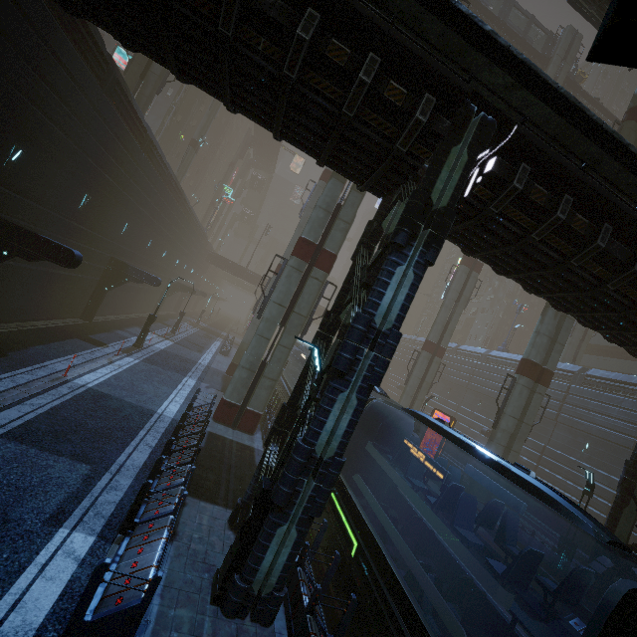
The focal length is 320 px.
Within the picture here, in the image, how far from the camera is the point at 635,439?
921 inches

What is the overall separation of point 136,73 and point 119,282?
15.5 m

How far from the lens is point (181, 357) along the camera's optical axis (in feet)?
81.9

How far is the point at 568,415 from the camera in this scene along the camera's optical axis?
1116 inches

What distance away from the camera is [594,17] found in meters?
18.2

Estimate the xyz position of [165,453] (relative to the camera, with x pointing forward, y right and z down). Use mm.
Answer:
(9461, -4538, 4006)

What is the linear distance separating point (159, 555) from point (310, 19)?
34.3ft

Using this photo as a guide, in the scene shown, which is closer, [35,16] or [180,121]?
[35,16]

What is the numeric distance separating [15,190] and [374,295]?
15.8 metres

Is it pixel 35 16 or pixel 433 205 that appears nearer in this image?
pixel 433 205

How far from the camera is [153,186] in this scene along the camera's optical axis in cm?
2450

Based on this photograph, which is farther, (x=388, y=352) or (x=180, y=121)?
(x=180, y=121)

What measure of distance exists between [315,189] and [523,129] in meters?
21.9

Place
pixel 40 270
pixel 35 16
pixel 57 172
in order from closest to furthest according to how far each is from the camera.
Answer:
pixel 35 16, pixel 57 172, pixel 40 270

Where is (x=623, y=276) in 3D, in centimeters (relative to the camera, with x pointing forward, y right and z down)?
(800, 766, -106)

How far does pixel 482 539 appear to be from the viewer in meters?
7.34

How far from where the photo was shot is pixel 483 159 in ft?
24.5

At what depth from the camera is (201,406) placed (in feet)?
50.1

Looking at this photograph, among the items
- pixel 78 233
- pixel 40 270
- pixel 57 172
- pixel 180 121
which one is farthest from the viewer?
pixel 180 121

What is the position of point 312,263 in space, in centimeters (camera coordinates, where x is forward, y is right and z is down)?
(1623, -33, -282)

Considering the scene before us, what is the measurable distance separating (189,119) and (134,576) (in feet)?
193

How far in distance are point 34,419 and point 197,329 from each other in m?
35.3

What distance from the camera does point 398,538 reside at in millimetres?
7246
